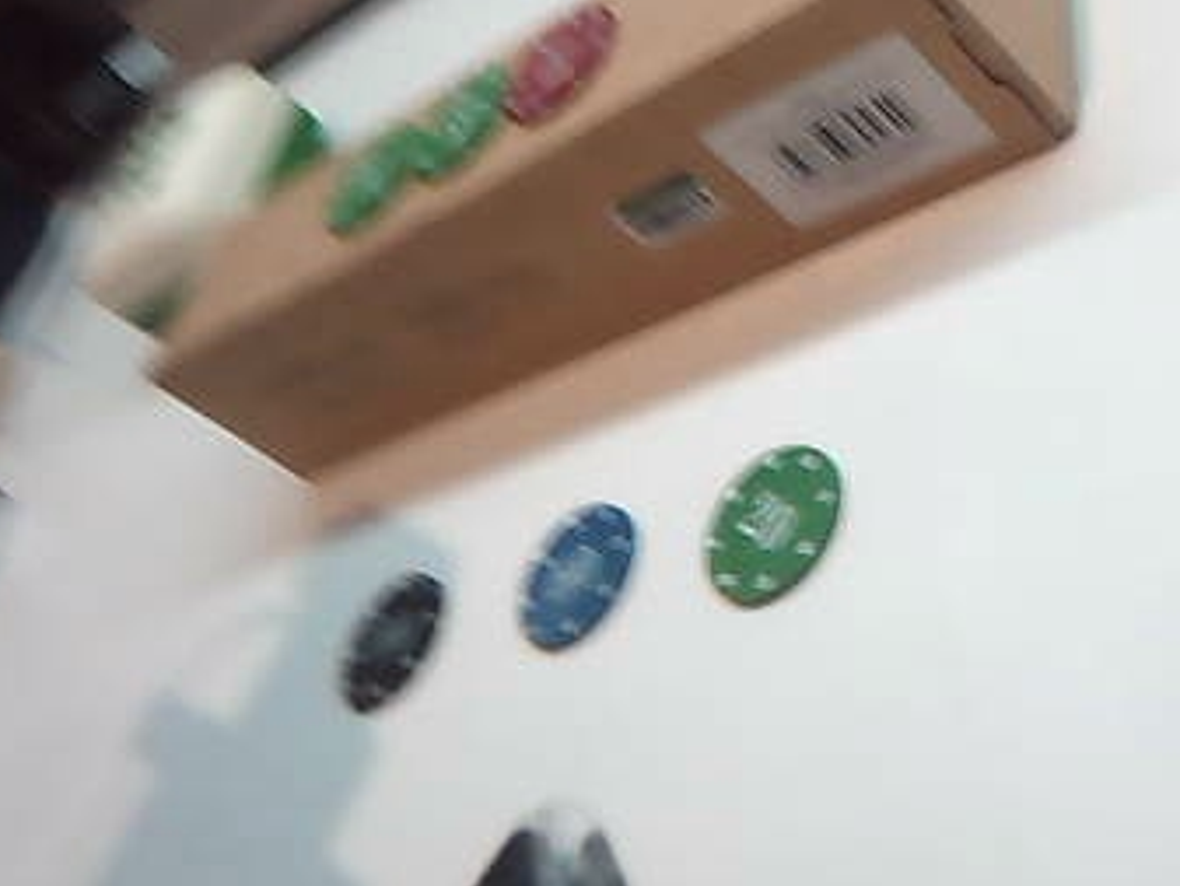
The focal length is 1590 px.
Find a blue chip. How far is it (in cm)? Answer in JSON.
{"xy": [582, 569], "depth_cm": 39.7}
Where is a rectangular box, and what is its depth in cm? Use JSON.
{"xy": [845, 47], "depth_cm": 35.8}
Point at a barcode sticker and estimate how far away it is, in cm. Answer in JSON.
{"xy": [870, 124], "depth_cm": 37.4}
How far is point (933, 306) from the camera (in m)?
0.367
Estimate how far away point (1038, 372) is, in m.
0.332
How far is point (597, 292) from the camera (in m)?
0.435
